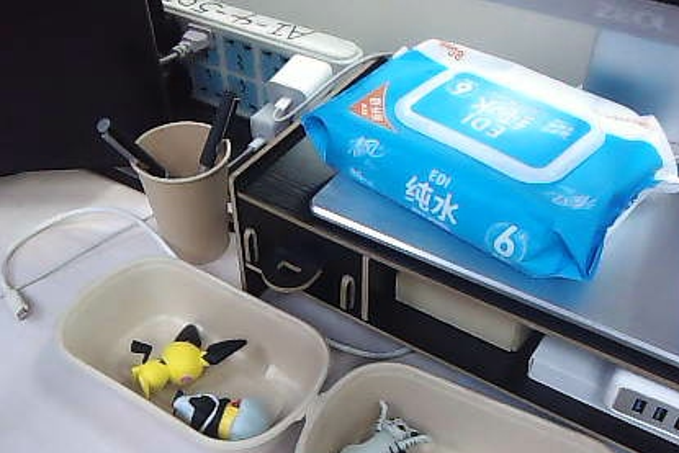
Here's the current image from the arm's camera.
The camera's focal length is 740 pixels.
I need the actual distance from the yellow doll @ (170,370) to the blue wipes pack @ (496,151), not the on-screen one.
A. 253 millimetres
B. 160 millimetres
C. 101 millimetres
A
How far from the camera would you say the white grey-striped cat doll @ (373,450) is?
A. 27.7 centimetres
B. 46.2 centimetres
B
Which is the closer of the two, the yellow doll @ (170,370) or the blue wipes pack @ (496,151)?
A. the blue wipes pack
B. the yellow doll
A
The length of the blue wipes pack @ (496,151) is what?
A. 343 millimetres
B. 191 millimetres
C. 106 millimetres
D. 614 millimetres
B
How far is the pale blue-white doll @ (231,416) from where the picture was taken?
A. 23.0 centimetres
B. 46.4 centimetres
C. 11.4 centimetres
B
